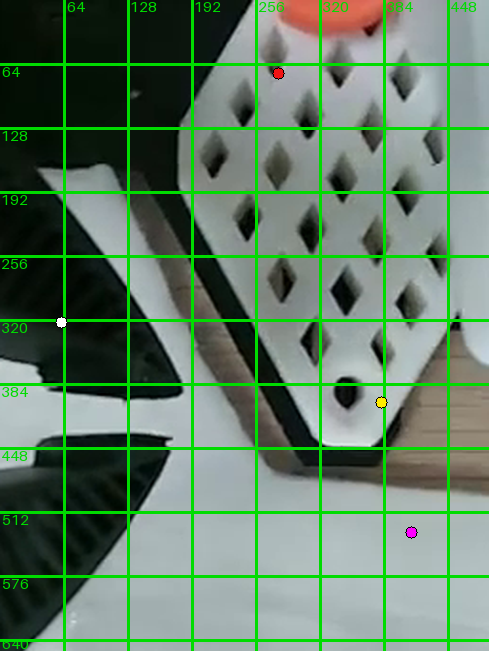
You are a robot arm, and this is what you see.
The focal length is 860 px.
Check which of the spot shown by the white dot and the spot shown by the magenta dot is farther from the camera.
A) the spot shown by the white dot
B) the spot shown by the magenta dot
B
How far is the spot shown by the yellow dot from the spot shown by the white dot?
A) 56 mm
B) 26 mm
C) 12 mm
A
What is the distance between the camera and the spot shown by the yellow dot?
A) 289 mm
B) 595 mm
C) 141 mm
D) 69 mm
C
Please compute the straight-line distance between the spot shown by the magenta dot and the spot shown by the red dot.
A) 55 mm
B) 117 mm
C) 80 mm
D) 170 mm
C
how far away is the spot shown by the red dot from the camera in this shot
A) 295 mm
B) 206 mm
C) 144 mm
C
